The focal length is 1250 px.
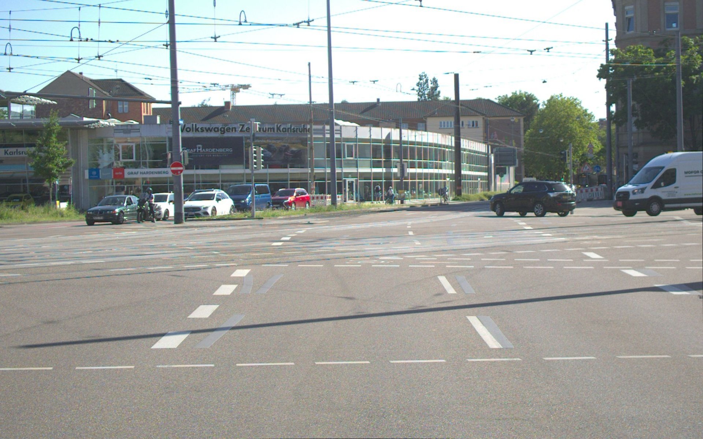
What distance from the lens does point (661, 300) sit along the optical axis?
681 inches

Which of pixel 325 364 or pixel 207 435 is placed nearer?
pixel 207 435

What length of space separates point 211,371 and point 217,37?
23721mm

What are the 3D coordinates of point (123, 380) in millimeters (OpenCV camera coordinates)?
(-1859, 1358, 10363)

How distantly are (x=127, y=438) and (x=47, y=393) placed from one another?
1970 millimetres

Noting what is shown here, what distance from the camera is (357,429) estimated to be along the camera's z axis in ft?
26.6

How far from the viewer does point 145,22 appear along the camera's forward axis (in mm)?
29167

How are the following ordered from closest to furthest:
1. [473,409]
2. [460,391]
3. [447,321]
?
[473,409] < [460,391] < [447,321]

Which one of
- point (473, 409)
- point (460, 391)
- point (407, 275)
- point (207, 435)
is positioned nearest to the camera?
point (207, 435)

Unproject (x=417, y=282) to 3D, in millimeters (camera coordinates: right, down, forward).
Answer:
(1086, 1074, 19998)

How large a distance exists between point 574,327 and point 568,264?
378 inches

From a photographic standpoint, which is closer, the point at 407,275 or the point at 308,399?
the point at 308,399

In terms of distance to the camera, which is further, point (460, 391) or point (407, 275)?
point (407, 275)

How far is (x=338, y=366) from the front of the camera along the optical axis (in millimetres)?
11210

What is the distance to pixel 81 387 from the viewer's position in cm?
1001

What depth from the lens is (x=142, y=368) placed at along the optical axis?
1102cm

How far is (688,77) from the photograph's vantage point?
77704mm

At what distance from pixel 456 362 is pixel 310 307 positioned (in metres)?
5.28

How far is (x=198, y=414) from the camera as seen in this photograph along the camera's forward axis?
872 cm

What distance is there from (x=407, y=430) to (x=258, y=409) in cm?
122

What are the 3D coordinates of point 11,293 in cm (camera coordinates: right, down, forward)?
(-489, 114, 1817)

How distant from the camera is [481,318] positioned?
15.2 metres

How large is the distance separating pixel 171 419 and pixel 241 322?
6.22 metres
